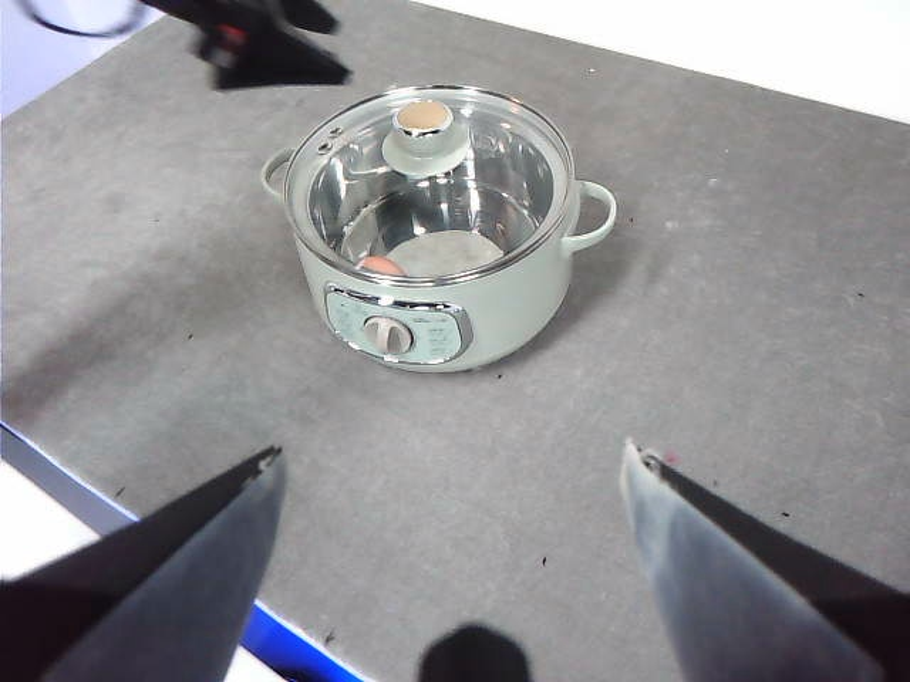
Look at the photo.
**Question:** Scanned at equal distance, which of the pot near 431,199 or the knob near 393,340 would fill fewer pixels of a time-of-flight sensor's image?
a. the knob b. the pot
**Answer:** a

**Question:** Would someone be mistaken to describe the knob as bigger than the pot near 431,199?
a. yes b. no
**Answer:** a

